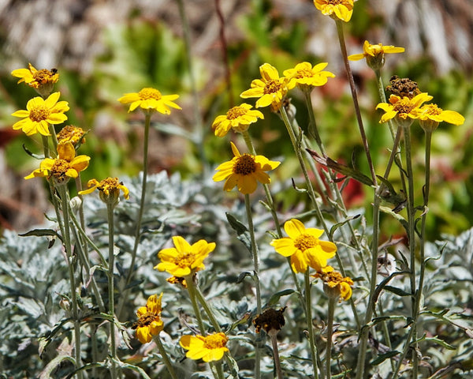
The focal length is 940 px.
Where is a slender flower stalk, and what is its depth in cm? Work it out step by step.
Position in the image: (354, 97)
Opposite edges: (337, 20), (376, 185)
Size in pixels = √((376 - 337)² + (185 - 20)²) = 170 px
Real size ≈ 9.6 cm
Depth = focal length × real size / size in pixels = 940 × 9.6 / 170 = 53.1 cm
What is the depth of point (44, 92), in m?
0.557
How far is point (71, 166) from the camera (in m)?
0.521
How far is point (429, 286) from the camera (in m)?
0.658
